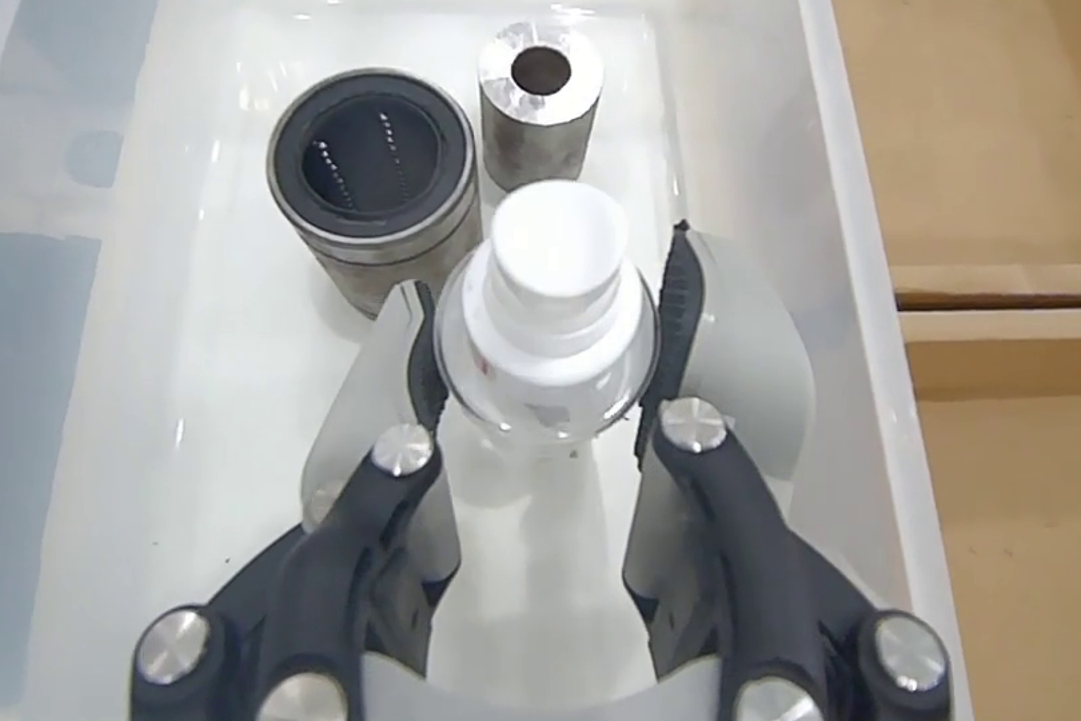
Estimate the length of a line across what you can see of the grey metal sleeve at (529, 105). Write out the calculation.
Actual span: about 3.5 cm
Edges: (481, 108), (598, 102)
Apparent span = sqrt((598 - 481)^2 + (108 - 102)^2) = 117 px
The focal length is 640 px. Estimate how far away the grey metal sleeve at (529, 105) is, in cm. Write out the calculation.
Distance = focal length * actual span / apparent span = 640 * 3.5 / 117 = 19.1 cm
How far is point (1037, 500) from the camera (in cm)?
21.0
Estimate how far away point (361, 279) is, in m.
0.172
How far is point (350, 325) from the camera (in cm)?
21.5
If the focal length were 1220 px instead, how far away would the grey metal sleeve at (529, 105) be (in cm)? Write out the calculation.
Distance = focal length * actual span / apparent span = 1220 * 3.5 / 117 = 36.5 cm
